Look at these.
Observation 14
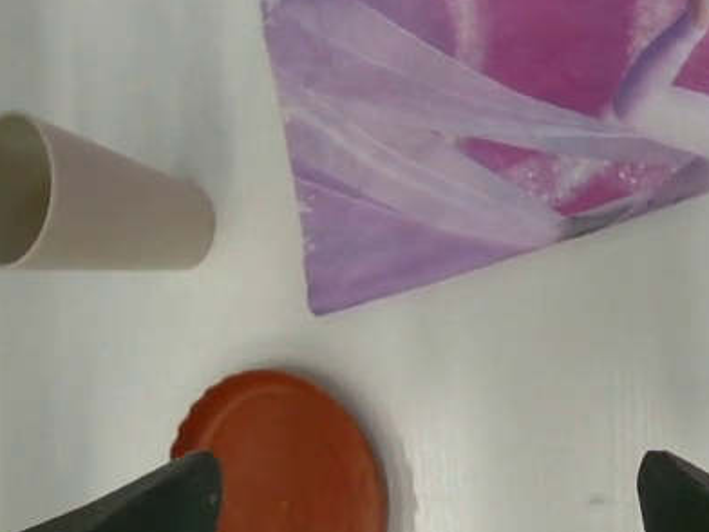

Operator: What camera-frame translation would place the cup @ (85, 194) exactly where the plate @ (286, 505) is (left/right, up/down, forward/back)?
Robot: right: 9.8 cm, down: 18.3 cm and forward: 6.1 cm
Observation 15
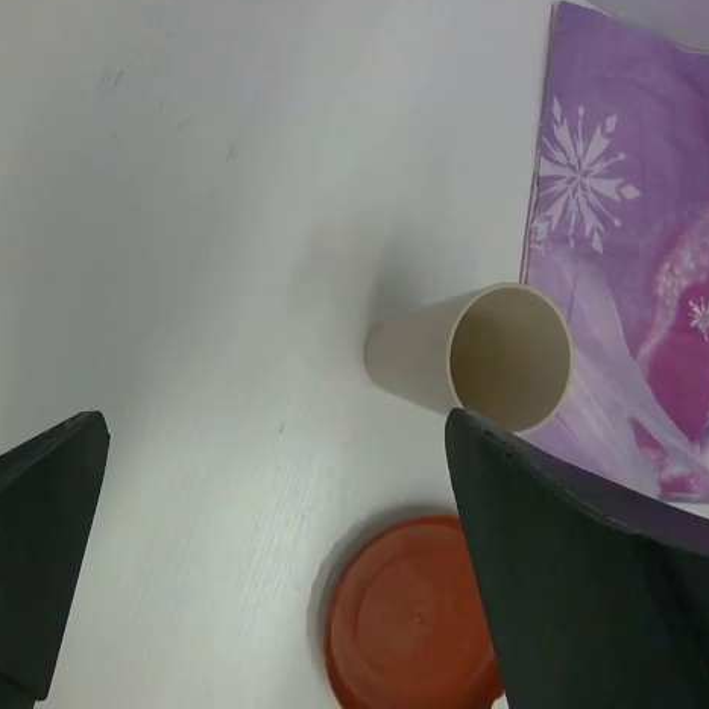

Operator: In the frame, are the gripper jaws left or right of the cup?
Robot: left
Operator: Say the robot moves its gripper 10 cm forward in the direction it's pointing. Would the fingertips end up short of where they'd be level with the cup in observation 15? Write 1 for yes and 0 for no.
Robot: 1
